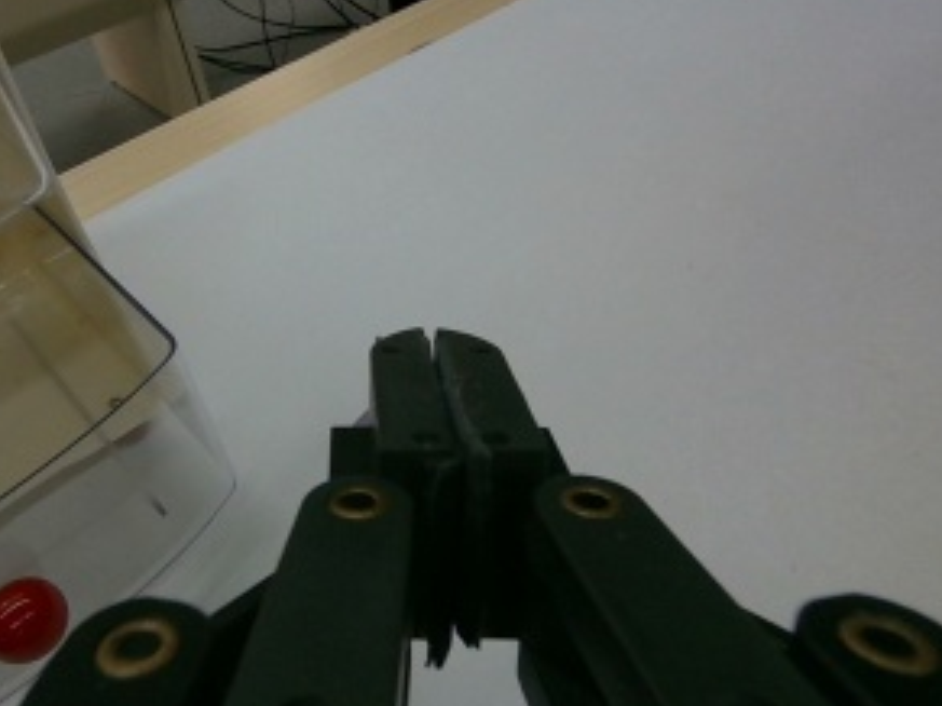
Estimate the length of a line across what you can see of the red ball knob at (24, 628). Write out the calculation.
Physical span ≈ 1.7 cm
Endpoints: (24, 578), (24, 662)
Apparent span = 662 − 578 = 84 px
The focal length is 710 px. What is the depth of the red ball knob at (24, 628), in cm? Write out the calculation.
Distance = focal length × physical span / apparent span = 710 × 1.7 / 84 = 14.4 cm
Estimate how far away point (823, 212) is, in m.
0.30
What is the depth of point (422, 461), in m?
0.08
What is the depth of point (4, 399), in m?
0.25
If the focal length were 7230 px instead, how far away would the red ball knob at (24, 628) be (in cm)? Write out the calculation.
Distance = focal length × physical span / apparent span = 7230 × 1.7 / 84 = 146.3 cm
